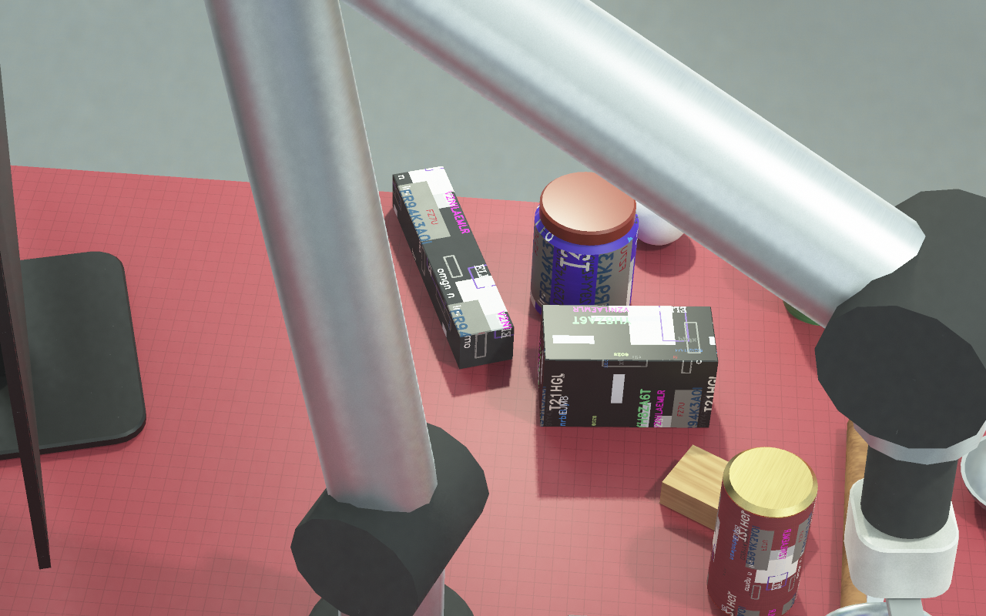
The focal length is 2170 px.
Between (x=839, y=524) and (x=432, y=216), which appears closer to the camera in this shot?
(x=839, y=524)

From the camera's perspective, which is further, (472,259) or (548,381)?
(472,259)

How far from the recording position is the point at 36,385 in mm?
1706

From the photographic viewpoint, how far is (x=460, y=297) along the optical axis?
5.758 feet

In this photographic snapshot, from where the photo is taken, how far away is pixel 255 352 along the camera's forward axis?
1.755 metres

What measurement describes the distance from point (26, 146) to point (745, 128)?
203.6 centimetres

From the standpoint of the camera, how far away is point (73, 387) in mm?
1705

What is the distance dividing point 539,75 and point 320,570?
1.467 ft

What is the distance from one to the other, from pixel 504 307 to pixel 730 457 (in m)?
0.220

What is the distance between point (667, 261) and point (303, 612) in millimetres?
482

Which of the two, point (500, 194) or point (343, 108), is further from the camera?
point (500, 194)

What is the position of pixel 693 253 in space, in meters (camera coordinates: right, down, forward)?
(0.172, -0.046, 1.860)

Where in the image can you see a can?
(761, 532)

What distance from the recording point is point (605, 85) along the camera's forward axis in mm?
1089

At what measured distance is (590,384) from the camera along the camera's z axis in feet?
5.487

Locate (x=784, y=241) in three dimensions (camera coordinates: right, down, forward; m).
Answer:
(0.147, -0.033, 1.092)

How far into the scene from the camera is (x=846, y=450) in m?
1.678

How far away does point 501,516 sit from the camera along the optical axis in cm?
163.5
